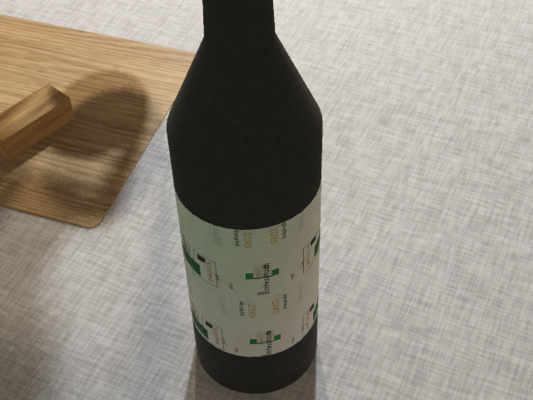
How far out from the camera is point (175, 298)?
0.619 m

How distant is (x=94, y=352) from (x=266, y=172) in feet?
0.722

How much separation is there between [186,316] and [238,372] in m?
0.071

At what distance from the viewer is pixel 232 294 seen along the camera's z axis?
499mm

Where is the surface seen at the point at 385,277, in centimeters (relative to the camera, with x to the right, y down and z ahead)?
(7.9, 5.1, 62.7)

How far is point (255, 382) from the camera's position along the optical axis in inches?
22.05

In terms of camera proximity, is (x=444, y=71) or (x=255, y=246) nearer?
(x=255, y=246)

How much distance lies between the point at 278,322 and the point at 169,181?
0.206 metres

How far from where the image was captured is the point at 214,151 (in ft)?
1.412

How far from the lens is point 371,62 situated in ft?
2.559

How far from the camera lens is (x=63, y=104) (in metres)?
0.724

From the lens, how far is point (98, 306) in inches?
24.28

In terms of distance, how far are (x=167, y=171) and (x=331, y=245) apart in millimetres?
139

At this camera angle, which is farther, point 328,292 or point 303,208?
point 328,292

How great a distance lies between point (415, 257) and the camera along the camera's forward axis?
0.638 meters

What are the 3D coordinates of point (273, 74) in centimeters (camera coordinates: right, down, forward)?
(0.3, -5.6, 41.9)

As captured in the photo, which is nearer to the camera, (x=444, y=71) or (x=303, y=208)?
(x=303, y=208)
